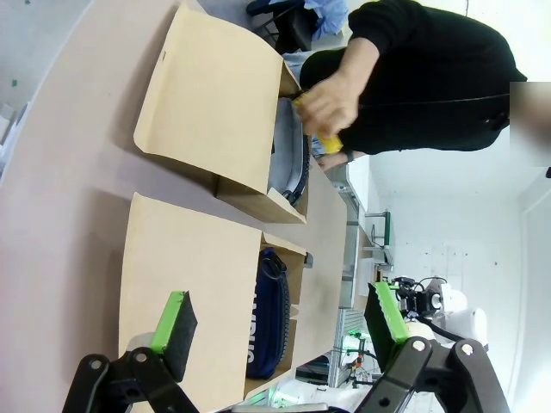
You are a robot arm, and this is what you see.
<question>Say the depth of the point at (33, 360). Answer in cm. Number only.</question>
<answer>19.7</answer>
<question>Say the depth of the point at (375, 47). Answer in cm. Number only.</question>
<answer>51.5</answer>
<question>Say the depth of the point at (529, 339). Answer in cm. Number only.</question>
<answer>256.3</answer>
<question>Say the depth of the point at (48, 301). Answer in cm. Number only.</question>
<answer>22.3</answer>
